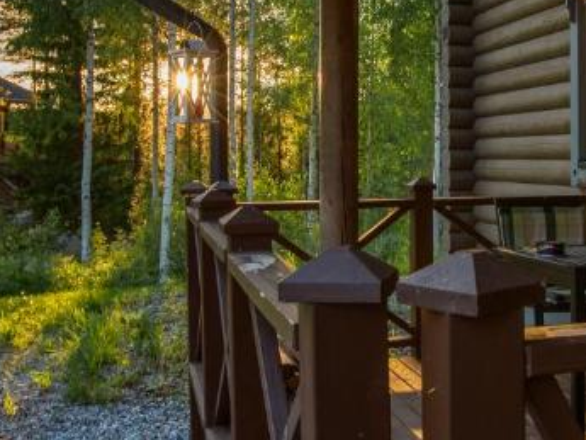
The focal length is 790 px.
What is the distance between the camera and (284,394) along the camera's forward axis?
1.80 metres

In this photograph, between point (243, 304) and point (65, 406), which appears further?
point (65, 406)

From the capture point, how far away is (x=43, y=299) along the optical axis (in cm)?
956

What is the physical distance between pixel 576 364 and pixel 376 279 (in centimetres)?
28

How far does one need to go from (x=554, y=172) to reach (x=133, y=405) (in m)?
3.30

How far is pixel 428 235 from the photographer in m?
4.58

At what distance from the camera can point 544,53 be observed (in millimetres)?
5742

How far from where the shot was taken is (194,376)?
3.95 m

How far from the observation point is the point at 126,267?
1083 cm

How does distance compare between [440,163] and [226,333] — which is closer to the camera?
[226,333]

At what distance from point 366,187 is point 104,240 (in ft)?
14.1

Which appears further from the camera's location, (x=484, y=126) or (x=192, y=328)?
(x=484, y=126)

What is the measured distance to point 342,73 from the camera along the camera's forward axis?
405cm

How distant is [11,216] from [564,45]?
13396 millimetres

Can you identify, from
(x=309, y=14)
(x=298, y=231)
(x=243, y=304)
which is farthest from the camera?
(x=309, y=14)

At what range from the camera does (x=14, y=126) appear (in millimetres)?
16239

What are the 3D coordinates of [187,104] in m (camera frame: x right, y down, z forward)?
(-0.77, -0.90, 6.26)

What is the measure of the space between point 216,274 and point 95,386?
3.19 meters

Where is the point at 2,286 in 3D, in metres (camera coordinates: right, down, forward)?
(-3.42, 0.75, 10.65)

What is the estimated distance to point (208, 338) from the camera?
3134 mm

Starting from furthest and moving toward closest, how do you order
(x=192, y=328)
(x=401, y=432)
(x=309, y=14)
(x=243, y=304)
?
(x=309, y=14) > (x=192, y=328) > (x=401, y=432) > (x=243, y=304)

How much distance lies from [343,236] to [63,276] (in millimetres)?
7365

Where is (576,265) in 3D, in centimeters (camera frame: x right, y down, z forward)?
(109, 18, 292)
